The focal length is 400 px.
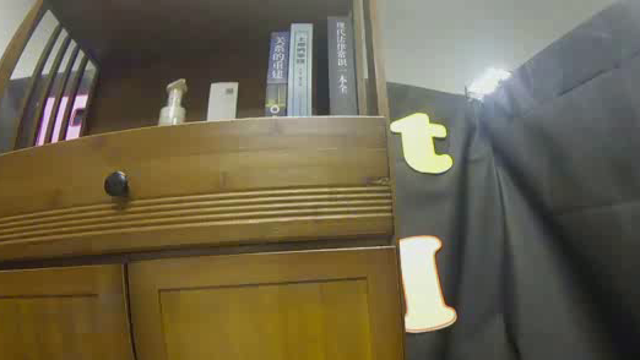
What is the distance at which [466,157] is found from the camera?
130.3 centimetres

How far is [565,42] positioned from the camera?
3.027ft

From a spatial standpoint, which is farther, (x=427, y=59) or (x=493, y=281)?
(x=427, y=59)

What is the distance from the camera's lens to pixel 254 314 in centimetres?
34.2

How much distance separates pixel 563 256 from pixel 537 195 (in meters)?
0.22

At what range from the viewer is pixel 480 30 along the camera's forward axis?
1.35 metres

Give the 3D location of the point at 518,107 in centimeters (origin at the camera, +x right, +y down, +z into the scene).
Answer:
(61.2, -29.9, 114.4)

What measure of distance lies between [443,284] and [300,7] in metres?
0.91

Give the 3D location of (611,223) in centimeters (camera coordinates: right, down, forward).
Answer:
(63.9, 7.1, 70.0)

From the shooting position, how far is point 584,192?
0.80 metres

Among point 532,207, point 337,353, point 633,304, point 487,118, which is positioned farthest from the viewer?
point 487,118

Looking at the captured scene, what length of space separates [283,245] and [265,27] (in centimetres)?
52.2

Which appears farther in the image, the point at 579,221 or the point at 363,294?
the point at 579,221

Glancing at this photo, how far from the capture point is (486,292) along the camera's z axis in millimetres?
1065

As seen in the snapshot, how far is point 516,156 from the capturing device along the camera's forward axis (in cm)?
112.4

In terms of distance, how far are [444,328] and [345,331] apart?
813 millimetres

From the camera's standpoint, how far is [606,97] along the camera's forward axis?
75.7cm
